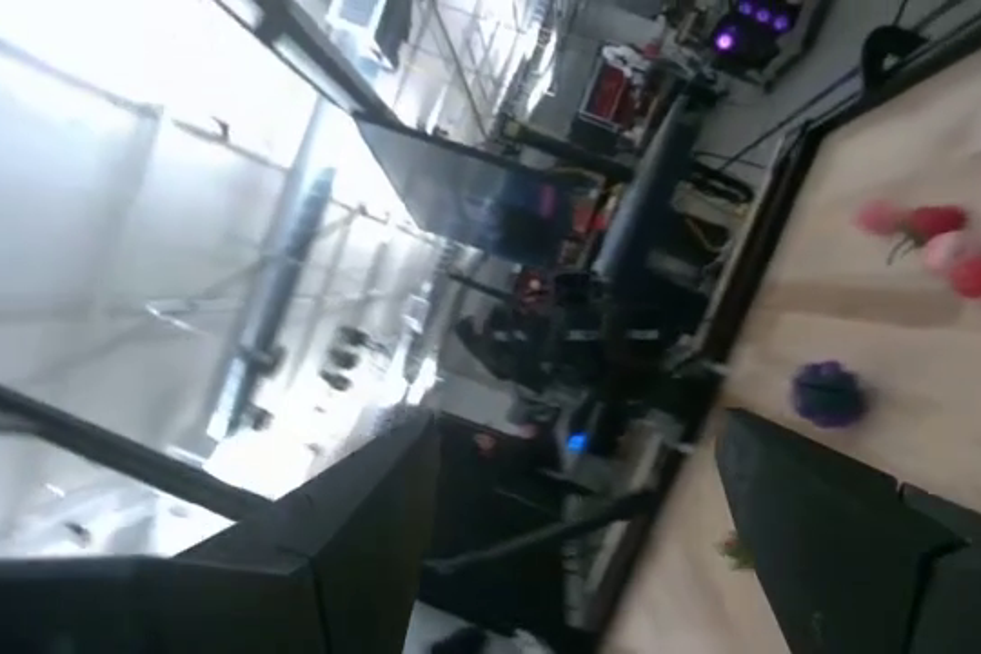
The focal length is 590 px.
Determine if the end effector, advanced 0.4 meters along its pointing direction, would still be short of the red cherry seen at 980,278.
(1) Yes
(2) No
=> (2) No
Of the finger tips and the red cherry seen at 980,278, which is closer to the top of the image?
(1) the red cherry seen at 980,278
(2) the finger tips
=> (1) the red cherry seen at 980,278
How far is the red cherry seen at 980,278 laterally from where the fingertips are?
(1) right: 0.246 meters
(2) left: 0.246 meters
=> (1) right: 0.246 meters
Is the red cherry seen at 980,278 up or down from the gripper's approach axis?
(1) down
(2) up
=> (1) down
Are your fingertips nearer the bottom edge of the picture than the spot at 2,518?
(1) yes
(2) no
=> (2) no
